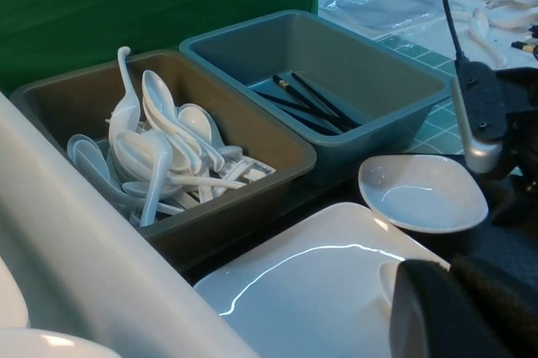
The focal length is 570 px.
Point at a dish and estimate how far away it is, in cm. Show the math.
Position in the image: (421, 191)
Edges: (361, 194), (482, 194)
Span in the image = 482 - 361 = 121 px
Actual span ~ 12.8 cm
Depth = focal length * actual span / span in the image = 570 * 12.8 / 121 = 60.3 cm
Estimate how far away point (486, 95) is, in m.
0.452
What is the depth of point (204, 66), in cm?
71.0
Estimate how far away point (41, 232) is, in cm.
51.4
